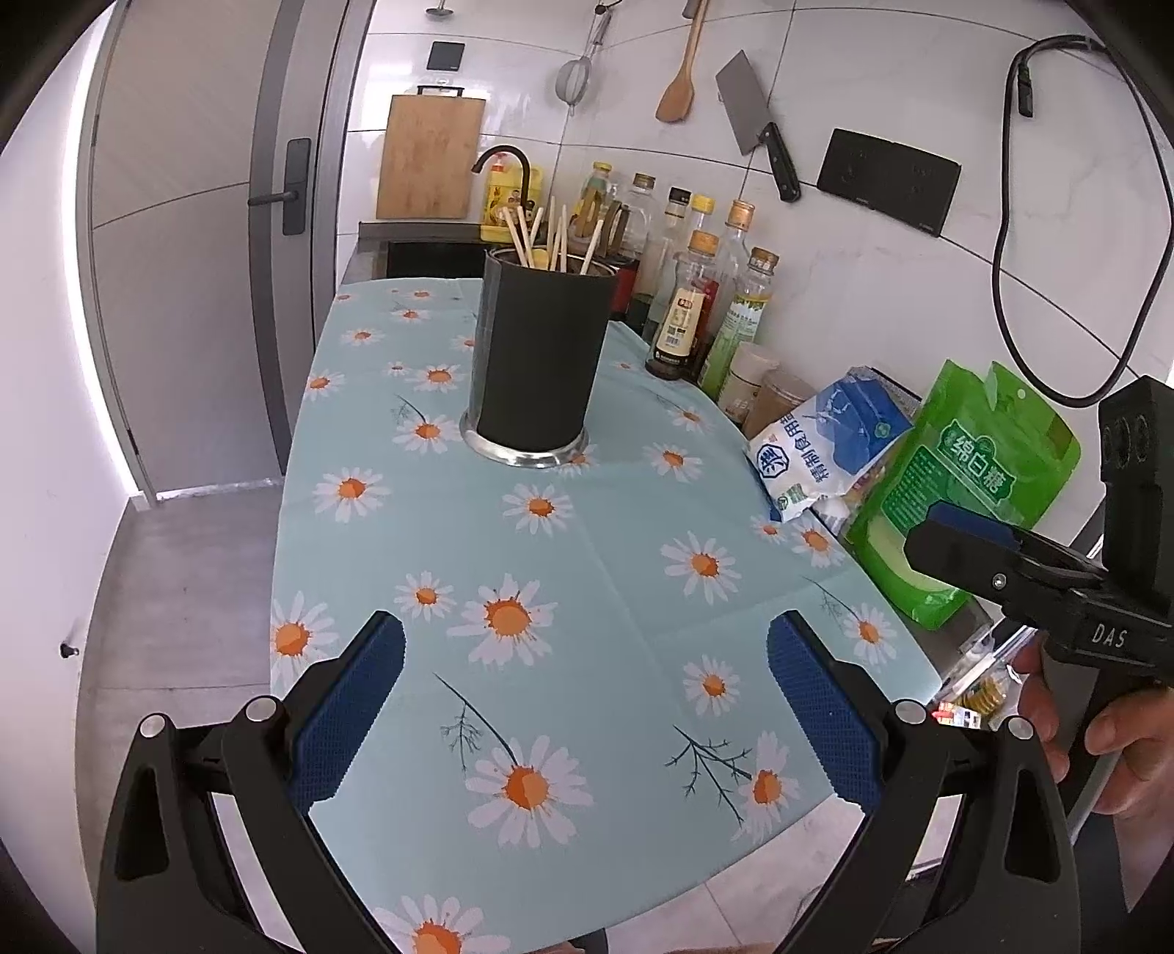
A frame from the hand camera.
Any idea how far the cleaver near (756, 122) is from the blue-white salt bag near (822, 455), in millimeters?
468 mm
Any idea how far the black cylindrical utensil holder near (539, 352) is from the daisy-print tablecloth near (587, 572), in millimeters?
162 mm
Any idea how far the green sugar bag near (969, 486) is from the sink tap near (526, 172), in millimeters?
1111 mm
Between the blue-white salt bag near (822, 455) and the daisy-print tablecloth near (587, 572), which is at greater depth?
the blue-white salt bag
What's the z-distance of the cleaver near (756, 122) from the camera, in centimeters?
43.3 cm
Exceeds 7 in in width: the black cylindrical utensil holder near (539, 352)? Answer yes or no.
no
